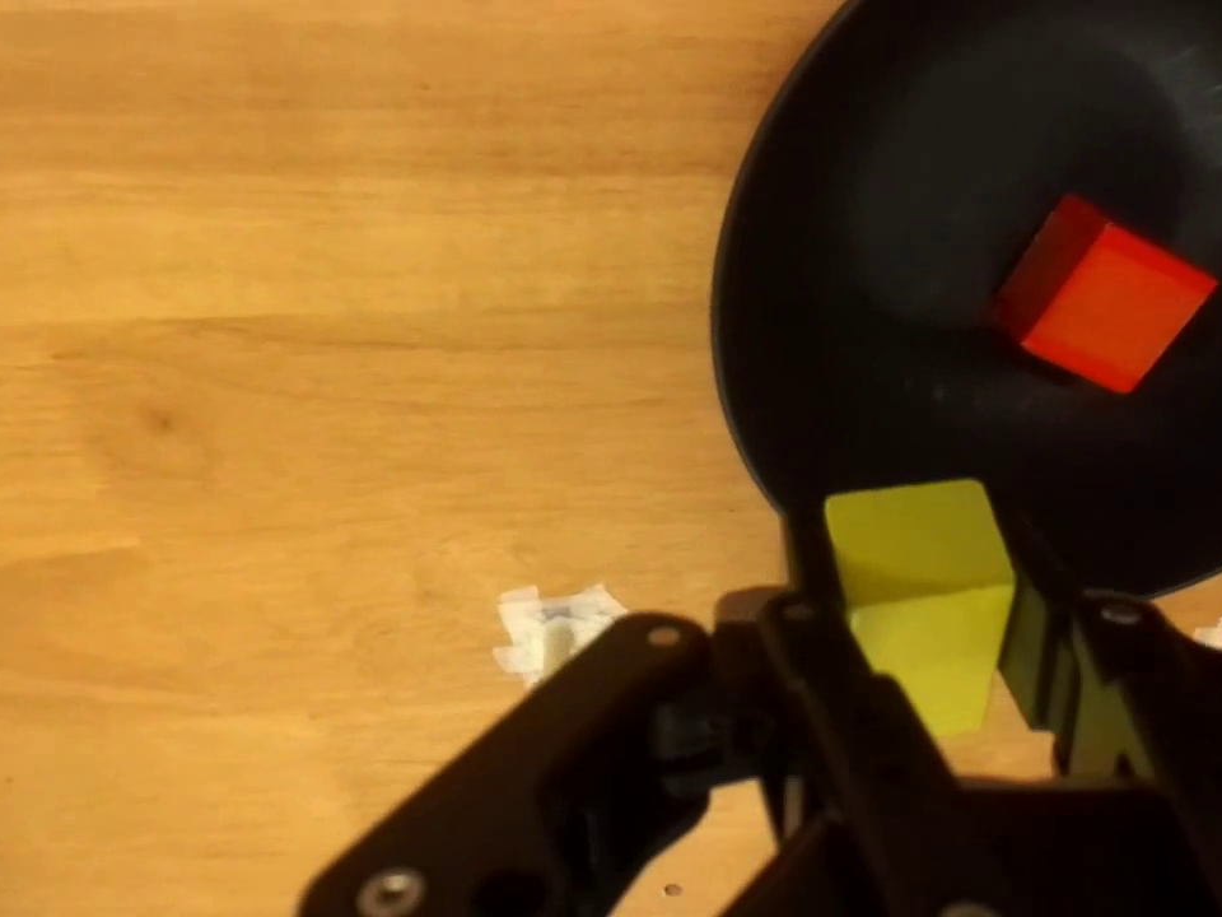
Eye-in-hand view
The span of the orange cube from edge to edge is 4 cm.
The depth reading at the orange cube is 23 cm.
